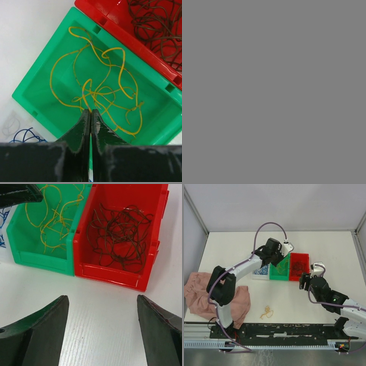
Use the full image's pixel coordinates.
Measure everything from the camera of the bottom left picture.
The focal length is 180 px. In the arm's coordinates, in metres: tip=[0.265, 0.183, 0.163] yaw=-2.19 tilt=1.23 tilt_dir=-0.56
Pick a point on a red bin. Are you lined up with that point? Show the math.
Red bin: at (111, 275)
Spot straight below the gripper: (118, 318)
Offset right in the image ~ -0.007 m
Offset up in the image ~ 0.061 m
Image right, in the arm's axes = (cos(yaw), sin(yaw)) = (cos(-2.19), sin(-2.19)) = (-0.580, -0.814)
Image up, in the arm's axes = (-sin(yaw), cos(yaw)) = (0.814, -0.580)
Move = offset right * image right + offset up * image up = -0.007 * (-0.580, -0.814) + 0.061 * (0.814, -0.580) = (0.054, -0.030) m
Target = tip + move = (0.265, 0.183) + (0.054, -0.030) = (0.319, 0.153) m
Length of the move = sqrt(0.054**2 + (-0.030)**2) = 0.062 m
Lined up (within 0.02 m)? 0.062 >= 0.02, so no
